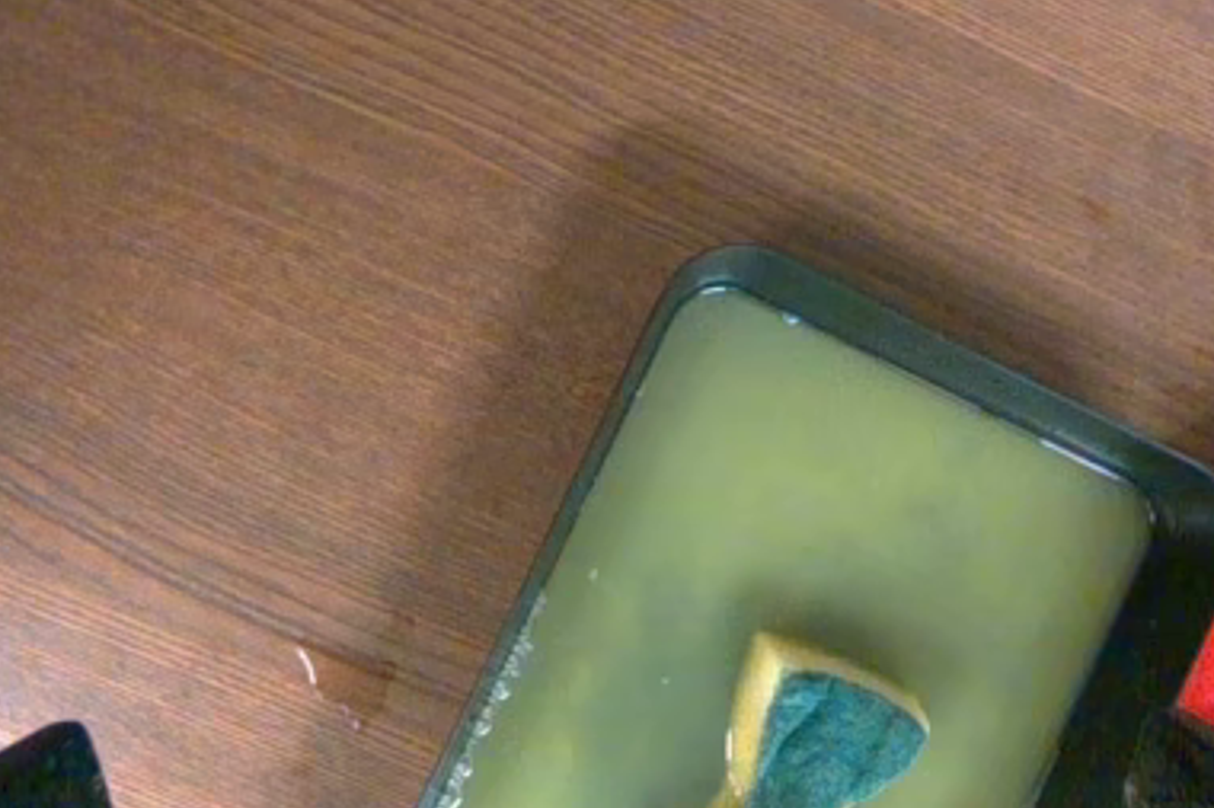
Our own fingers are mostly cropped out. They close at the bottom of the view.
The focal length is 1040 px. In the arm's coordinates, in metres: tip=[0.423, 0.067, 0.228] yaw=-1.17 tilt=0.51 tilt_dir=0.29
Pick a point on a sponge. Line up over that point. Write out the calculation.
Sponge: at (825, 723)
Where the gripper would land: (579, 551)
Offset right in the picture ≈ 0.073 m
Offset up in the picture ≈ -0.048 m
Picture right, in the arm's axes = (cos(yaw), sin(yaw)) = (cos(-1.17), sin(-1.17)) = (0.390, -0.921)
Picture up, in the arm's axes = (-sin(yaw), cos(yaw)) = (0.921, 0.390)
Move = offset right * picture right + offset up * picture up = 0.073 * (0.390, -0.921) + (-0.048) * (0.921, 0.390) = (-0.016, -0.086) m
Target = tip + move = (0.423, 0.067) + (-0.016, -0.086) = (0.407, -0.019) m
Distance to move = sqrt((-0.016)^2 + (-0.086)^2) = 0.087 m
Lined up already (within 0.02 m)? 0.087 >= 0.02, so no
